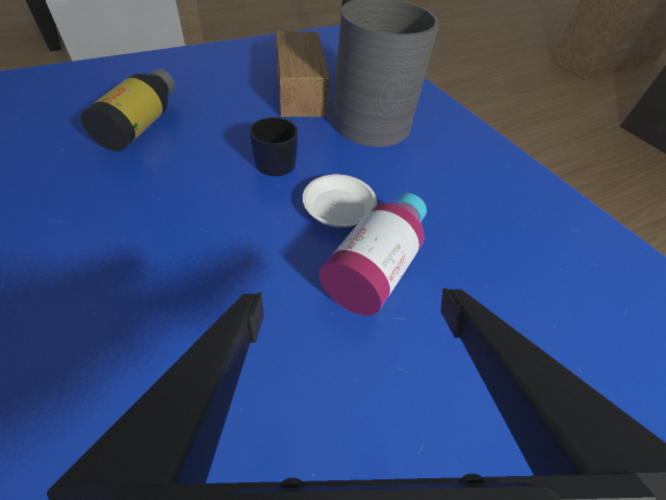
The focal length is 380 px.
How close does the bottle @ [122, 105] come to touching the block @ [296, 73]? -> approximately 12.7 centimeters
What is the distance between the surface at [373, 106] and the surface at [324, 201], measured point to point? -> approximately 12.5 centimeters
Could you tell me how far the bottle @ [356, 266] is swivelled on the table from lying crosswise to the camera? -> approximately 58 deg
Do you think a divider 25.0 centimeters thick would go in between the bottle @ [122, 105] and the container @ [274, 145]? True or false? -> false
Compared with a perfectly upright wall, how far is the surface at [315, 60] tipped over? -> approximately 90 deg
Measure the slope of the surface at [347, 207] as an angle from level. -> approximately 0 deg
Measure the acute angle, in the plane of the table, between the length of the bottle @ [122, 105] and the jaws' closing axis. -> approximately 74 deg
